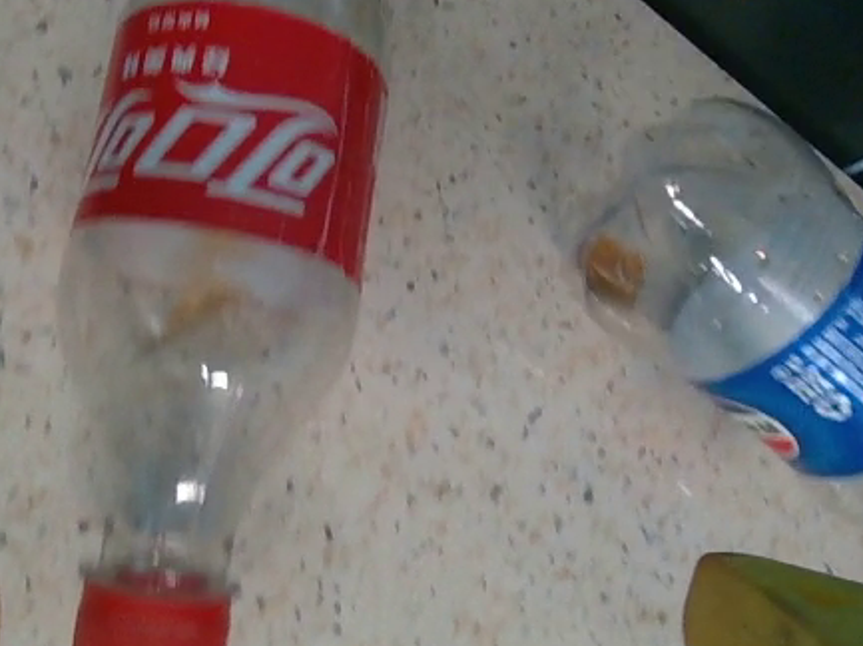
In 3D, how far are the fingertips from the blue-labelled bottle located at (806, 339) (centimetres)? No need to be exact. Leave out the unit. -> 14
